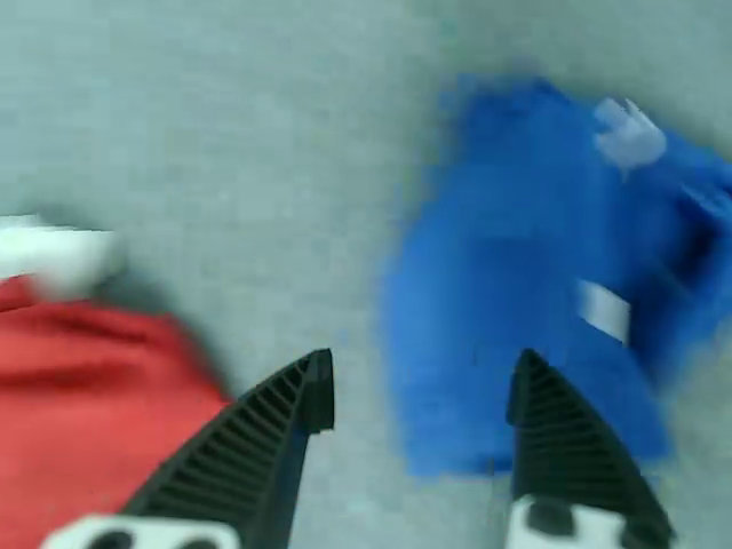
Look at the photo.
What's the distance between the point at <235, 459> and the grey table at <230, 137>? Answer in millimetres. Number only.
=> 218
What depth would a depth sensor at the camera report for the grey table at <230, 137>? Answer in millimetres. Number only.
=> 276
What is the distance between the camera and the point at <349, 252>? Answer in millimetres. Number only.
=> 269
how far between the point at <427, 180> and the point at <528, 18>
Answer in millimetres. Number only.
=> 93
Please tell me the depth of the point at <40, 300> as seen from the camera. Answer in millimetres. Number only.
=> 259
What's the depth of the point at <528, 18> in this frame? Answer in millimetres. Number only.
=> 257
